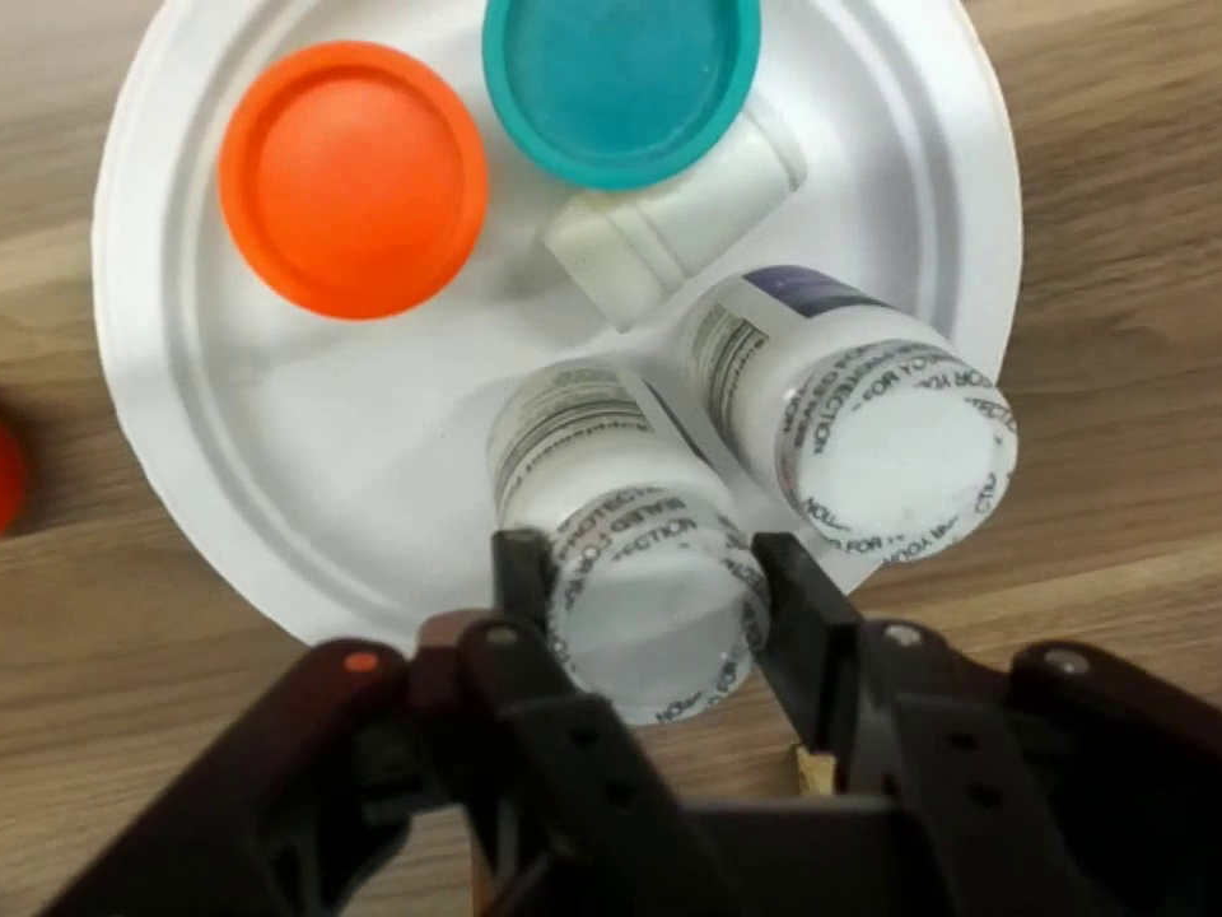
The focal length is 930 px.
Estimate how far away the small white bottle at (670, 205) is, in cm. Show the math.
Actual span ~ 5.4 cm
Endpoints: (578, 284), (776, 116)
Span in pixels = sqrt((776 - 578)**2 + (284 - 116)**2) = 260 px
Depth = focal length * actual span / span in pixels = 930 * 5.4 / 260 = 19.3 cm
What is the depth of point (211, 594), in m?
0.269
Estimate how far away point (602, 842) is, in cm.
8.1
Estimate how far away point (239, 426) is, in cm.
24.1
